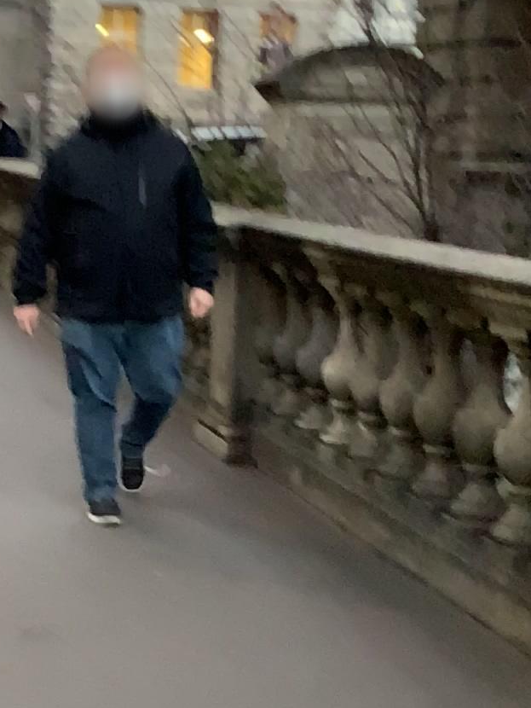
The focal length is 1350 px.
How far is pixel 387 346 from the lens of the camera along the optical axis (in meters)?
4.76

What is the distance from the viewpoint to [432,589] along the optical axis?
14.1 feet

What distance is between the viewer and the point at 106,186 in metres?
4.84

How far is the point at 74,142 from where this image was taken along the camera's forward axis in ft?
16.0

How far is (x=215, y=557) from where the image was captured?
463 centimetres

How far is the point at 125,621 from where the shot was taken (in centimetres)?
396

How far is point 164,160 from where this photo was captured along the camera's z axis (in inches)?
195

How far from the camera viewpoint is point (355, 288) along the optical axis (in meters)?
4.96
